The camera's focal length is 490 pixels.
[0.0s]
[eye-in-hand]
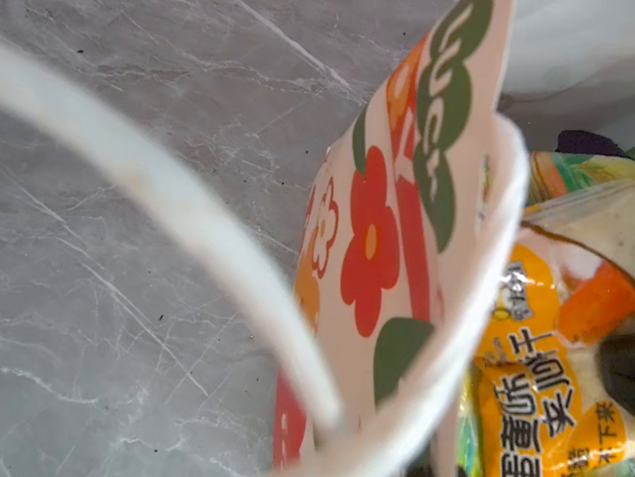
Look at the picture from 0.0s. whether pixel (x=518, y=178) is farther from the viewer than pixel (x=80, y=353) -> Nope.
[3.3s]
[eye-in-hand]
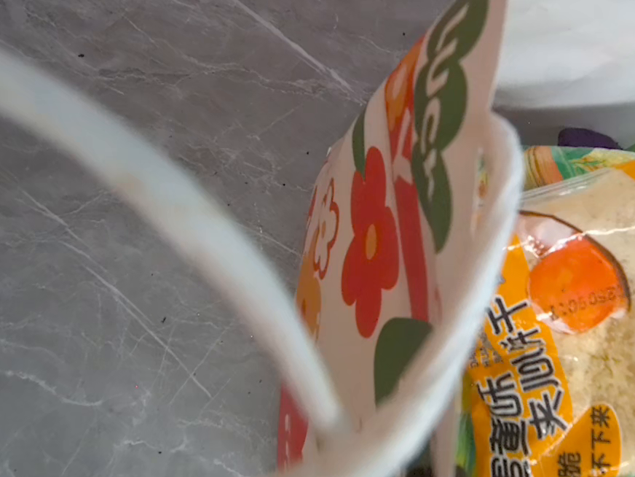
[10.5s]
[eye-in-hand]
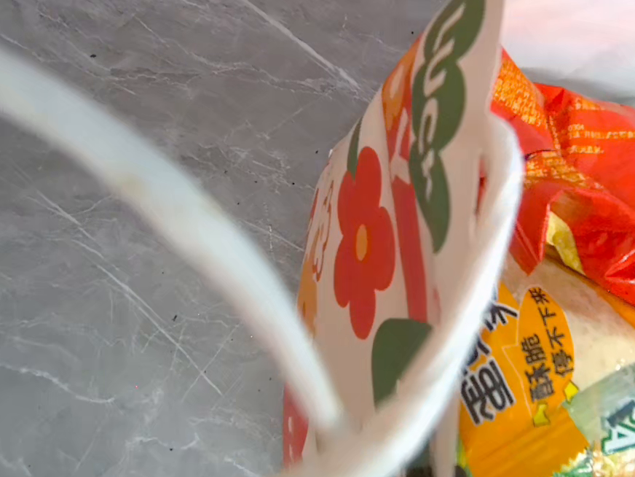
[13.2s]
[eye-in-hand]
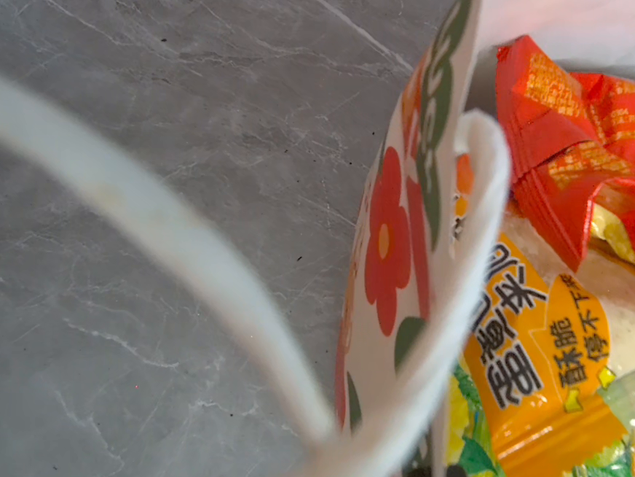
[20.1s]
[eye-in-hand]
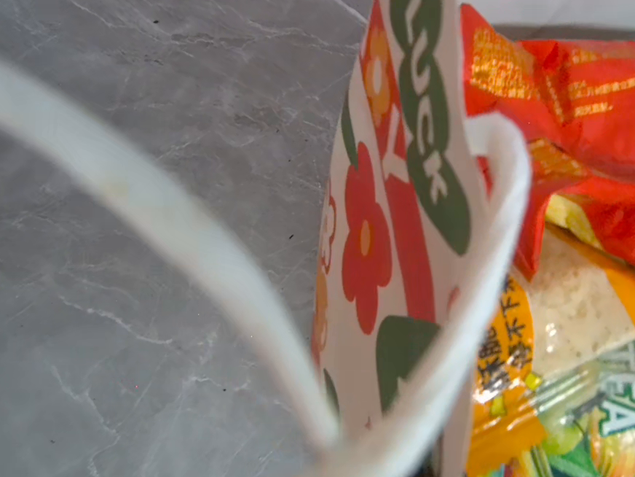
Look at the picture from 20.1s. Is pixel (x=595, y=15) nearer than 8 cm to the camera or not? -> Nope.
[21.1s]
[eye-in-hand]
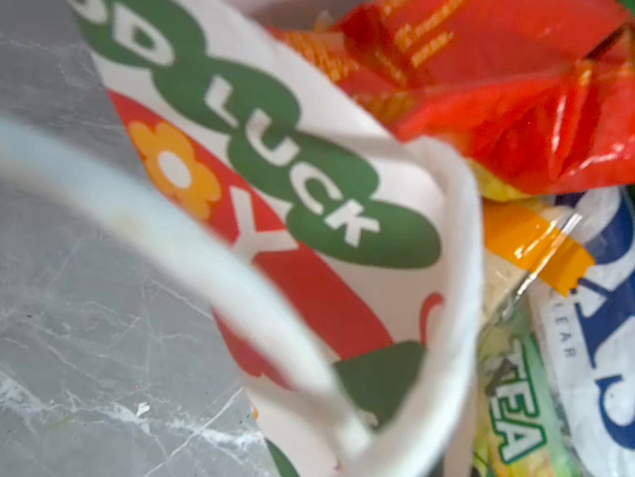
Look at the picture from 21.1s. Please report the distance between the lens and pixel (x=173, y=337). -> The estimated depth of pixel (x=173, y=337) from the camera is 32 cm.
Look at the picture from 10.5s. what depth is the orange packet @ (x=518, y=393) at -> Along the camera's viewing axis, the orange packet @ (x=518, y=393) is 11 cm out.
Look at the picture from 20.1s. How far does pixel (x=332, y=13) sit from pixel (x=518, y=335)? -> The distance of pixel (x=518, y=335) from pixel (x=332, y=13) is about 35 cm.
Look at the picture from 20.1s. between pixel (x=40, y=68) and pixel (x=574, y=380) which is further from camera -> Out of pixel (x=40, y=68) and pixel (x=574, y=380), the one further from the camera is pixel (x=40, y=68).
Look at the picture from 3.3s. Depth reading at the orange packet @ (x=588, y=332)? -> The camera depth at the orange packet @ (x=588, y=332) is 12 cm.
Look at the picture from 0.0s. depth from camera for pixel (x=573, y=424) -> Pixel (x=573, y=424) has a depth from the camera of 12 cm.
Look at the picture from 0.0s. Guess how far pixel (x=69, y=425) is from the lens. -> The range from the camera to pixel (x=69, y=425) is 36 cm.
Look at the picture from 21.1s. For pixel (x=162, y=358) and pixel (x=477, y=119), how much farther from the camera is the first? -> Relative to the camera, pixel (x=162, y=358) is deeper than pixel (x=477, y=119) by 24 cm.
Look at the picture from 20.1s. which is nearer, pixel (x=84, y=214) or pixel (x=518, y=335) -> When pixel (x=84, y=214) and pixel (x=518, y=335) are compared by distance to the camera, the closer is pixel (x=518, y=335).
